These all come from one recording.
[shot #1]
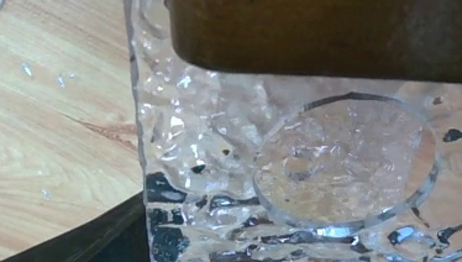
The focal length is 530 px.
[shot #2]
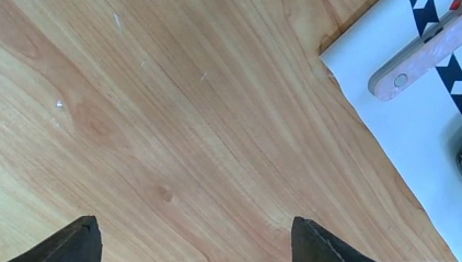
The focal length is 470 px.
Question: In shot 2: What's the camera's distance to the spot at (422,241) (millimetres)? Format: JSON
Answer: {"estimate_mm": 283}

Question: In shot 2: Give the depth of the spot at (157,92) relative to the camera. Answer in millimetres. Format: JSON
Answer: {"estimate_mm": 194}

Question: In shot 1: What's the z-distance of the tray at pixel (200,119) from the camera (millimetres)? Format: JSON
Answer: {"estimate_mm": 84}

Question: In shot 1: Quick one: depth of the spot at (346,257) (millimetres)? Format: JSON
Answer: {"estimate_mm": 102}

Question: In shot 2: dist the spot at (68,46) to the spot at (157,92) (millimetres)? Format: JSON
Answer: {"estimate_mm": 39}

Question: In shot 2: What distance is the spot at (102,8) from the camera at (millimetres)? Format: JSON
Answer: {"estimate_mm": 174}

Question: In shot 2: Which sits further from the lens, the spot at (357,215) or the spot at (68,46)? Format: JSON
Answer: {"estimate": "spot at (357,215)"}

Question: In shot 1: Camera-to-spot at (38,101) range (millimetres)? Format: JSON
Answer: {"estimate_mm": 194}

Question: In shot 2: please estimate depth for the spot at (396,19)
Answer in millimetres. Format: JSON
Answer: {"estimate_mm": 202}

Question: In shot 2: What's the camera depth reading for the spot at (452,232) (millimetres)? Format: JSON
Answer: {"estimate_mm": 278}

